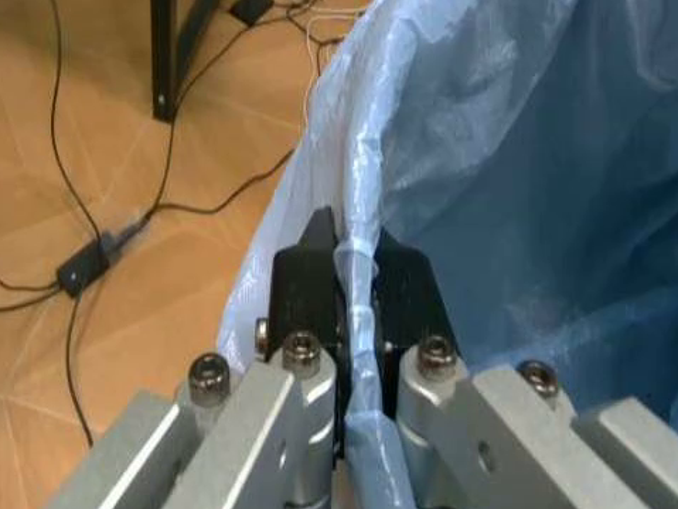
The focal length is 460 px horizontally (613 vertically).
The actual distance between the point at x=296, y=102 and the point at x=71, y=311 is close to 78cm.
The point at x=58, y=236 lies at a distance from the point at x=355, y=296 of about 105cm.
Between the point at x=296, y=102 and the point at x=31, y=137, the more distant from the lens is the point at x=296, y=102.
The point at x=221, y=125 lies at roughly 125cm from the camera.
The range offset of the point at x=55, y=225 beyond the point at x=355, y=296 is 86cm.
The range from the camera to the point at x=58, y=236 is 95cm.
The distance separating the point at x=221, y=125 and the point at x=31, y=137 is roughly 47cm.
